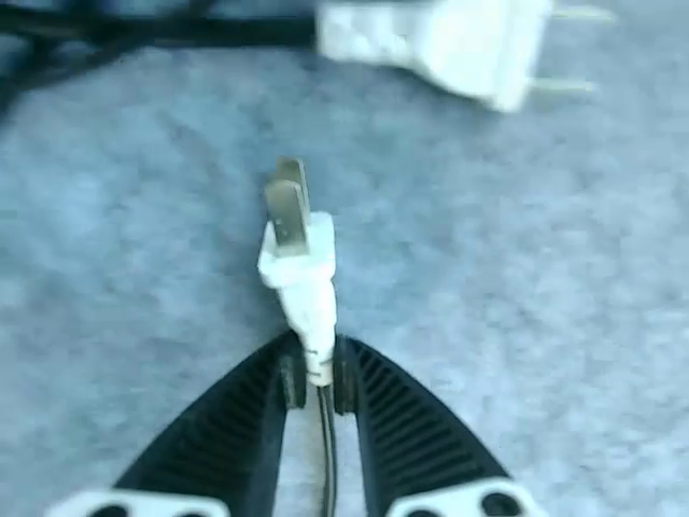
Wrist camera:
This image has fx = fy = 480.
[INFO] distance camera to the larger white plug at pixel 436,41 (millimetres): 87
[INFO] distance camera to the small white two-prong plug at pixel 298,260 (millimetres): 92
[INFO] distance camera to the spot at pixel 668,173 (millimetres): 108
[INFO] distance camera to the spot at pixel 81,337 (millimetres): 115
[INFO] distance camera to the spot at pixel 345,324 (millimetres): 117
